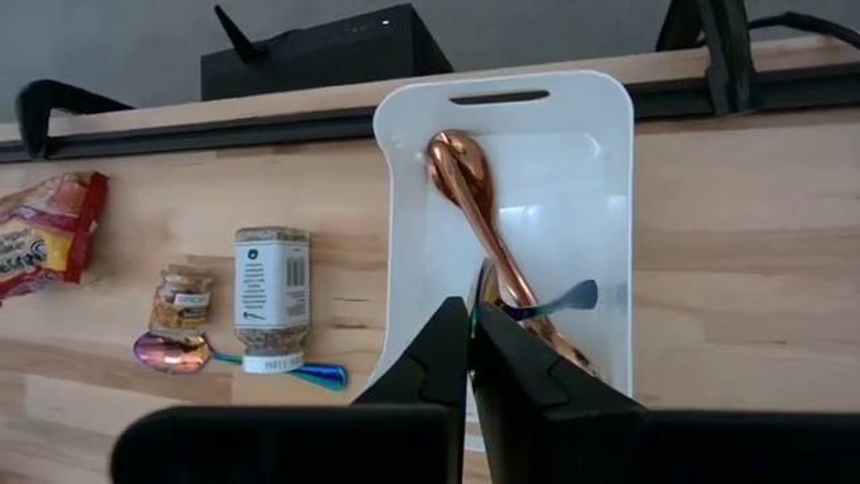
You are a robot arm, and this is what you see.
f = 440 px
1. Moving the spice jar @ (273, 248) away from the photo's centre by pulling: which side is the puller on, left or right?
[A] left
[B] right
A
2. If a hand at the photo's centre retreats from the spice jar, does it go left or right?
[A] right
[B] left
A
